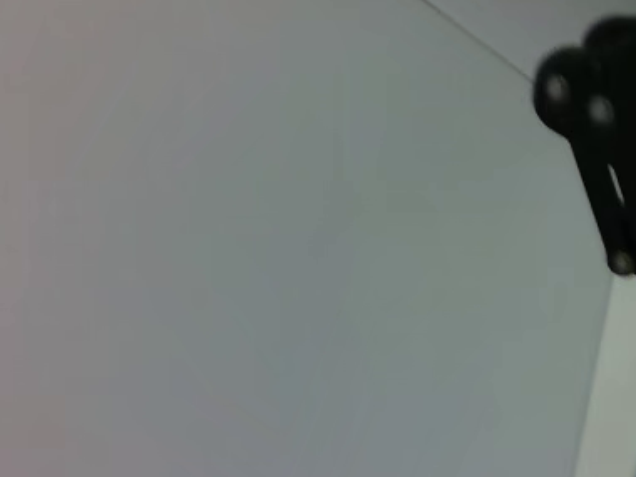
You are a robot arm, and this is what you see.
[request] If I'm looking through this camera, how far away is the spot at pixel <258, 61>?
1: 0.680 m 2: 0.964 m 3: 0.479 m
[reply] 3
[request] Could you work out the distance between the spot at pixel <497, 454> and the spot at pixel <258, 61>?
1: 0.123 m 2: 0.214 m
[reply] 2
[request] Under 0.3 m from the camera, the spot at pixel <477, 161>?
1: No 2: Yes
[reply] 1
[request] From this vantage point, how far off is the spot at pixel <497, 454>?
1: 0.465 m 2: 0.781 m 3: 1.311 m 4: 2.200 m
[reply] 1
